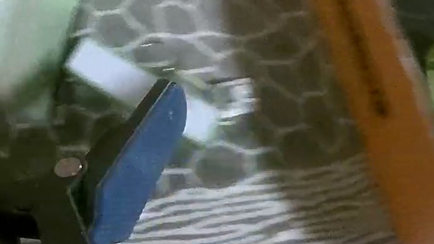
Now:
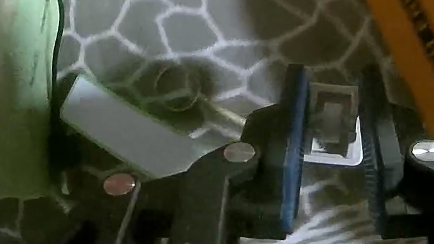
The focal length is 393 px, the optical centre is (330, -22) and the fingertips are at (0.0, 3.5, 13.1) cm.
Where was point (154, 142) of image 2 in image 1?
[145, 90]
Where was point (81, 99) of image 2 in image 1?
[86, 55]
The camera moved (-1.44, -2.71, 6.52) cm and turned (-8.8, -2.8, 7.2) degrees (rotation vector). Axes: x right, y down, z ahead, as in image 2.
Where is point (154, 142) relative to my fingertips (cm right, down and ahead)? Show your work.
Match in image 1: (145, 90)
Lens distortion: noticeable, but triangulation still works here
Corrected for the turn = (145, 90) rotated by (8.8, 2.8, -7.2) degrees = (185, 45)
Parallax in y = 45 - 142 = -97 px
Pixels from centre = 45 - (-22) = 67 px
Depth = (focal length · move down - pixels from centre · move ahead) / parallax = (393 · (-2.71) - 67 · 6.52) / (-97) = (-1065.03 - 436.84) / (-97) = -1501.87 / (-97) = 15.5 cm
Right of the camera ≈ -8.0 cm
Down from the camera ≈ 7.5 cm
Offset = (right, down, depth) - fingertips = (-8.0, 7.5, 15.5) - (0.0, 3.5, 13.1) = (-8.0, 4.0, 2.4) cm
If I closed now, would that point be between the fingertips? no
